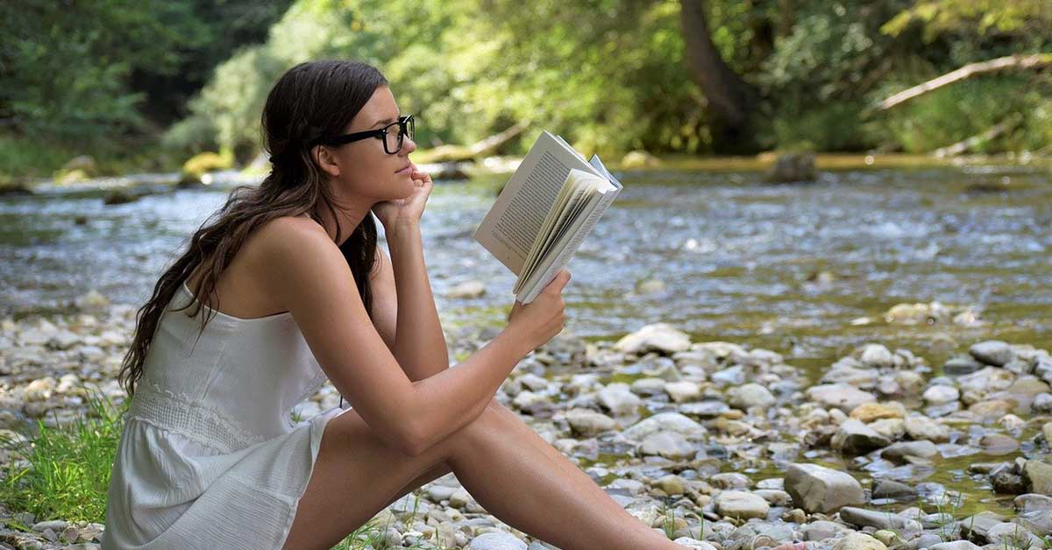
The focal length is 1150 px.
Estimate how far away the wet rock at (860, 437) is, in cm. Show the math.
Endpoints: (830, 441), (890, 441)
Real size ≈ 20.0 cm
Size in pixels = 890 − 830 = 60 px
Depth = focal length × real size ÷ size in pixels = 1150 × 20.0 ÷ 60 = 383.3 cm
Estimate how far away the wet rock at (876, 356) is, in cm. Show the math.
Endpoints: (859, 354), (894, 357)
Real size ≈ 15.7 cm
Size in pixels = √((894 − 859)² + (357 − 354)²) = 35 px
Depth = focal length × real size ÷ size in pixels = 1150 × 15.7 ÷ 35 = 515.9 cm
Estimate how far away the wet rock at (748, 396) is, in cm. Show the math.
Endpoints: (727, 399), (774, 395)
Real size ≈ 18.3 cm
Size in pixels = √((774 − 727)² + (399 − 395)²) = 47 px
Depth = focal length × real size ÷ size in pixels = 1150 × 18.3 ÷ 47 = 447.8 cm
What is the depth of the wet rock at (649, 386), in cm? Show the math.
Endpoints: (630, 386), (664, 386)
Real size ≈ 14.0 cm
Size in pixels = 664 − 630 = 34 px
Depth = focal length × real size ÷ size in pixels = 1150 × 14.0 ÷ 34 = 473.5 cm
